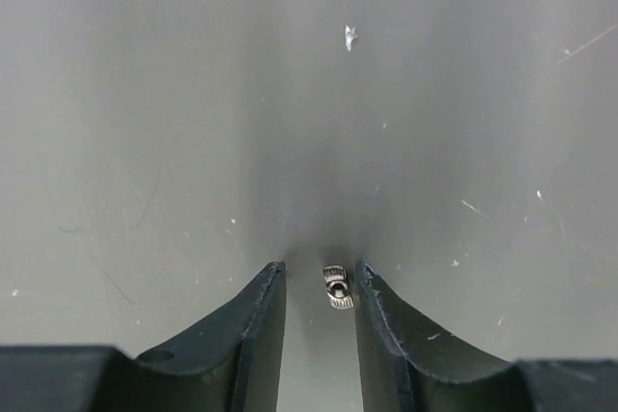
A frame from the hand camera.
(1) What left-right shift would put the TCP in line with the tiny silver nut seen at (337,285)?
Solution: 0.006 metres to the right
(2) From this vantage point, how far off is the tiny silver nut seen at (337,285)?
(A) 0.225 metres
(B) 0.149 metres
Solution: B
